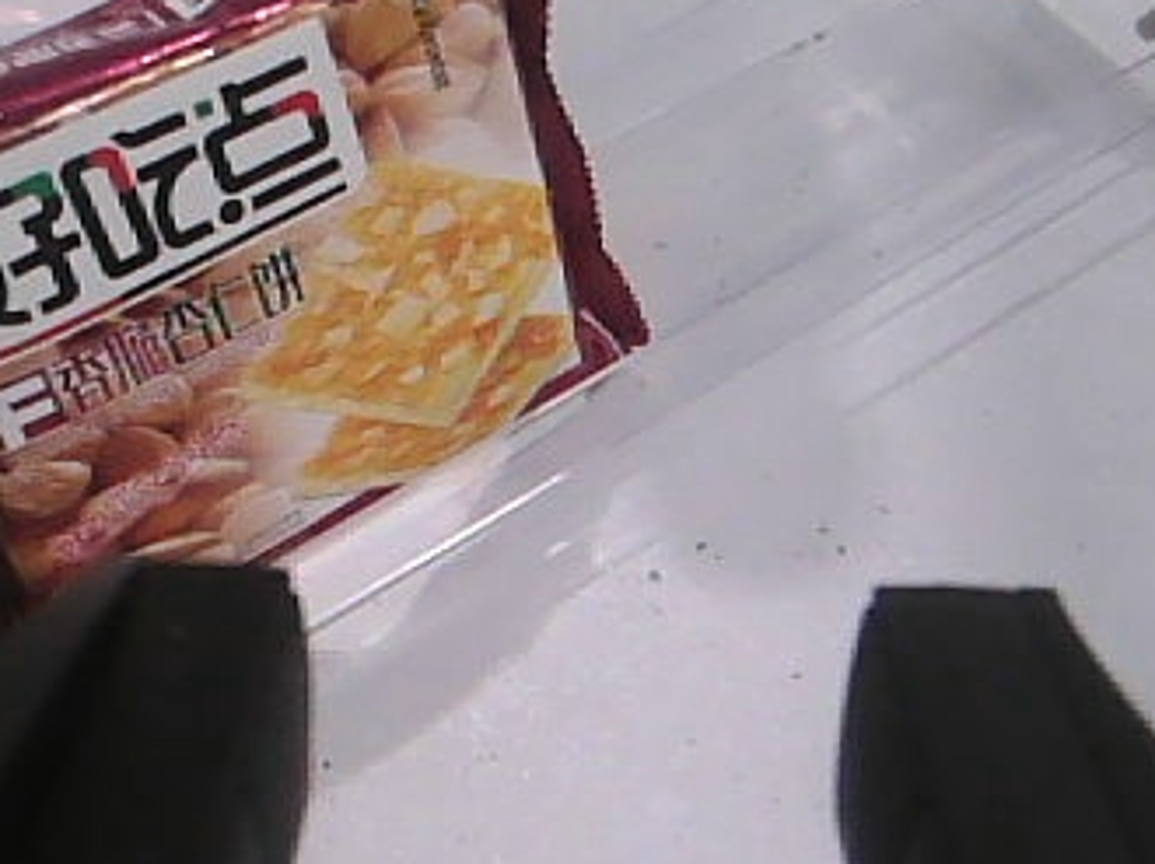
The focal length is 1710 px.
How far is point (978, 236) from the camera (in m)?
0.43
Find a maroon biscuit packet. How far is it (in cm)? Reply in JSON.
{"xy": [208, 260], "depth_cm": 30.1}
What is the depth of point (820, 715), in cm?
35.0
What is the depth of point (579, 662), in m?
0.36
